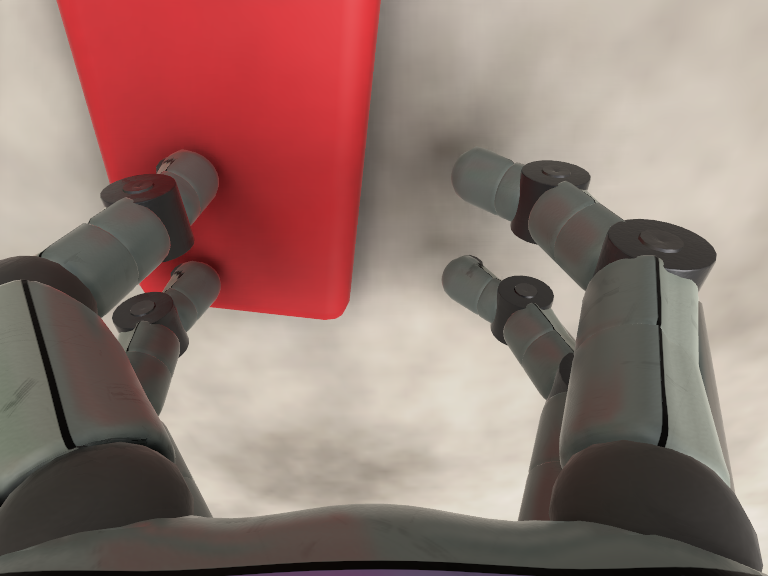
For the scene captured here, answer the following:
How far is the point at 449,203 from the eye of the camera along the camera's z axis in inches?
5.92

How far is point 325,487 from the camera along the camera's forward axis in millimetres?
280

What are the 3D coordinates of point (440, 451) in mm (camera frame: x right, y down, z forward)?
(33, 96, 250)

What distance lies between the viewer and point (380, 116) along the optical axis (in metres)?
0.13

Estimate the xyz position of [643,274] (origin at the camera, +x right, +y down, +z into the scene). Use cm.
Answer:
(4.2, -0.2, 6.8)

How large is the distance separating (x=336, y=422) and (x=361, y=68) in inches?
7.15

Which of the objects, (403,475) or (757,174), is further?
(403,475)

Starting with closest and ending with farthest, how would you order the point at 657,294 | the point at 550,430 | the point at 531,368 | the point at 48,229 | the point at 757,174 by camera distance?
the point at 657,294, the point at 550,430, the point at 531,368, the point at 757,174, the point at 48,229

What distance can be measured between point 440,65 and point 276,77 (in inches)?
1.86

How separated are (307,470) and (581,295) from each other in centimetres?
19.4

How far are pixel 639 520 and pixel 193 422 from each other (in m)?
0.24

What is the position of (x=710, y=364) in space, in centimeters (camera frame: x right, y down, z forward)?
(4.9, 1.2, 6.4)

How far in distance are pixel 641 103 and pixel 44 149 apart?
192 mm

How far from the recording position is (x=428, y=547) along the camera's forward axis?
3.4 cm

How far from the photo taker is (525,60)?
4.80 inches

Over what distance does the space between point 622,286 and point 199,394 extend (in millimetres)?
212

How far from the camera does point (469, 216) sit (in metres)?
0.15

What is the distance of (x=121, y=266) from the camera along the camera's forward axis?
0.277 feet

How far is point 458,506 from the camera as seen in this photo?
0.958 ft

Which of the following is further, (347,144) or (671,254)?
(347,144)

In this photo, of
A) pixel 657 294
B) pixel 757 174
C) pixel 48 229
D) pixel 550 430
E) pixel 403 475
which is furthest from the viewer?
pixel 403 475

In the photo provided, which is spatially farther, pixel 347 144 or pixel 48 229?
pixel 48 229

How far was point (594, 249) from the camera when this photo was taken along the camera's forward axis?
0.08 metres
